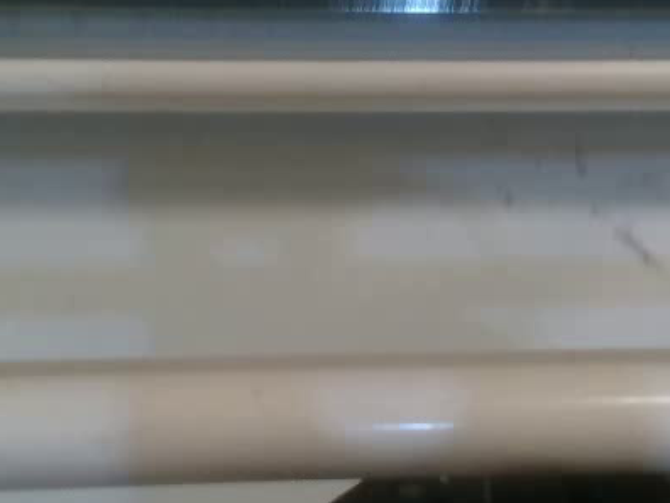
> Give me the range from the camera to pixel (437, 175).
roughly 38.5 centimetres
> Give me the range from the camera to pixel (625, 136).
roughly 40.0 centimetres
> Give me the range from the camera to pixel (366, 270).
roughly 36.3 centimetres
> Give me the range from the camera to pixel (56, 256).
roughly 35.9 centimetres
